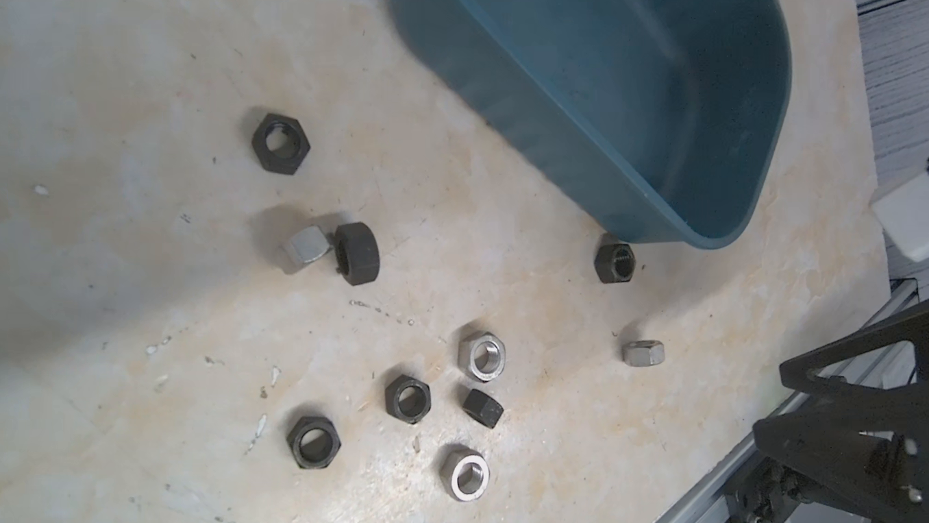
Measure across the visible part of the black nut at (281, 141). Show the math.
True size ≈ 2.4 cm
Opposite edges: (264, 168), (296, 119)
Apparent size = √((296 - 264)² + (168 - 119)²) = 59 px
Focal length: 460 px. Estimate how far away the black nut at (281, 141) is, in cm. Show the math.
Depth = focal length × true size / apparent size = 460 × 2.4 / 59 = 18.7 cm
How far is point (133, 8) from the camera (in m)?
0.178
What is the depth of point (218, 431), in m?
0.196
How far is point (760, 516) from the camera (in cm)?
37.3
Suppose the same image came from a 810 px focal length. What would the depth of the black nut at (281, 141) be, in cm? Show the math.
Depth = focal length × true size / apparent size = 810 × 2.4 / 59 = 32.9 cm
